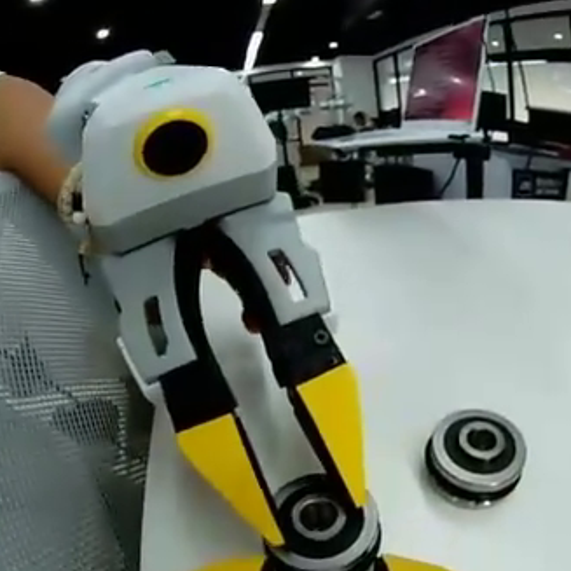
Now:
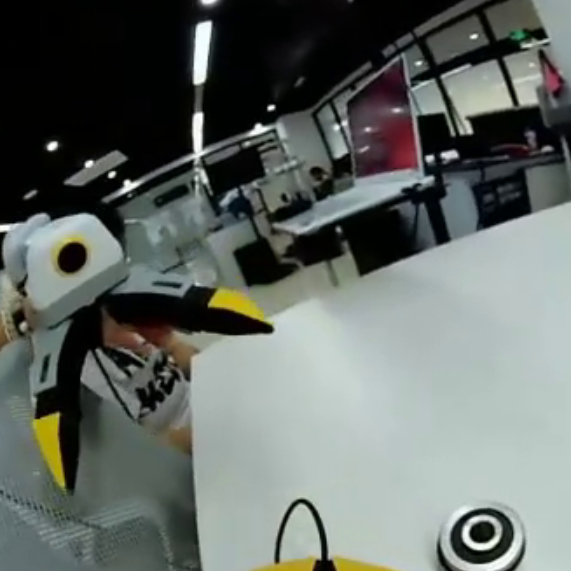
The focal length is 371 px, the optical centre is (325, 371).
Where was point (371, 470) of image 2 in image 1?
[365, 364]
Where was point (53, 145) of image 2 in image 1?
[103, 33]
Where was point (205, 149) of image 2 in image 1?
[255, 68]
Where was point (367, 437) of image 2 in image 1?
[368, 334]
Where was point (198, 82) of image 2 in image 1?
[267, 2]
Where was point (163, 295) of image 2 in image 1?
moved
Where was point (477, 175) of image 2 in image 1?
[521, 161]
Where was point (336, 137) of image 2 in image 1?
[389, 89]
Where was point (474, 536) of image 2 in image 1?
[472, 442]
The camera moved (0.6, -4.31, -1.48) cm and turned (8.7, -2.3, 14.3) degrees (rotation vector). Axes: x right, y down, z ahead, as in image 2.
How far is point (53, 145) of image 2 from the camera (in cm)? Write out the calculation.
Same point in image 1: (103, 33)
Lens distortion: too large to triangulate
Estimated depth: about 226.1 cm
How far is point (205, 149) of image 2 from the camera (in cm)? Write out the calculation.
Same point in image 1: (255, 68)
Lens distortion: too large to triangulate
Estimated depth: about 371.8 cm
